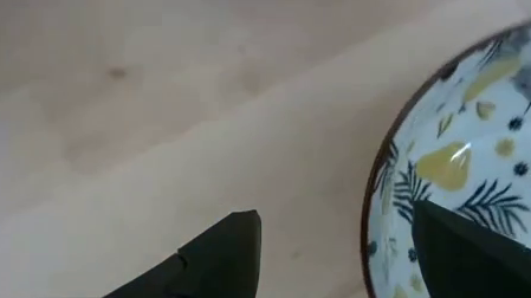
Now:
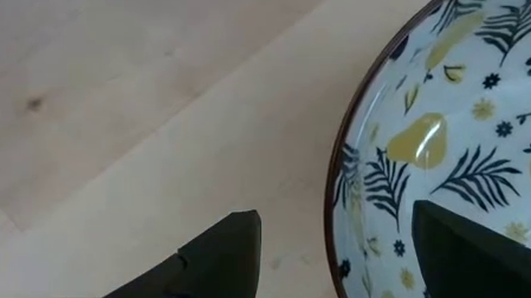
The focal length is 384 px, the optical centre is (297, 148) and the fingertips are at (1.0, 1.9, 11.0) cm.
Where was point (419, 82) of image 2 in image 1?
[454, 111]
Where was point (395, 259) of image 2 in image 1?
[408, 263]
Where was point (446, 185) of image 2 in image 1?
[462, 209]
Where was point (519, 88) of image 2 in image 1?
out of view
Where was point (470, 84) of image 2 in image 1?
[497, 123]
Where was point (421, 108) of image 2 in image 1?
[452, 135]
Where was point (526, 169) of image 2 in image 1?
out of view
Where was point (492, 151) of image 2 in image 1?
[507, 187]
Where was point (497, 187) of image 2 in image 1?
[507, 220]
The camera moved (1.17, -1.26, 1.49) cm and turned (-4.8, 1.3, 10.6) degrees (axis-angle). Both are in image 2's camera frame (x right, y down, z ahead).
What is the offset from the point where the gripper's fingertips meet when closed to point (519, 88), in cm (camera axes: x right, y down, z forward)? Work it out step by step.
Same point in image 1: out of view, so can't triangulate
Depth by eye ≈ 12.6 cm
Right of the camera = (x - centre x) × depth / focal length = (519 - 297) × 12.6 / 384 = 7.3 cm
Down from the camera = (y - centre y) × depth / focal length = (88 - 148) × 12.6 / 384 = -2.0 cm
Offset = (right, down, depth) - fingertips = (7.3, -2.0, 12.6) - (1.0, 1.9, 11.0) = (6.3, -3.9, 1.6) cm
Between the fingers? no
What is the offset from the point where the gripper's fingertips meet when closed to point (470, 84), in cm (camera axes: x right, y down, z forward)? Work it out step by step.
Same point in image 1: (497, 123)
Lens distortion: small
With the camera's turn undone = (497, 123) rotated by (4.8, -1.3, -10.6) degrees = (478, 55)
Disparity in y = 55 - 84 = -29 px
Pixels from centre = 55 - 148 = -93 px
Depth = (focal length × move down - pixels from centre × move ahead) / disparity = (384 × (-1.26) - (-93) × 1.49) / (-29) = (-483.84 - (-138.57)) / (-29) = -345.27 / (-29) = 11.9 cm
Right of the camera = (x - centre x) × depth / focal length = (470 - 297) × 11.9 / 384 = 5.4 cm
Down from the camera = (y - centre y) × depth / focal length = (84 - 148) × 11.9 / 384 = -2.0 cm
Offset = (right, down, depth) - fingertips = (5.4, -2.0, 11.9) - (1.0, 1.9, 11.0) = (4.4, -3.9, 0.9) cm
Between the fingers? no
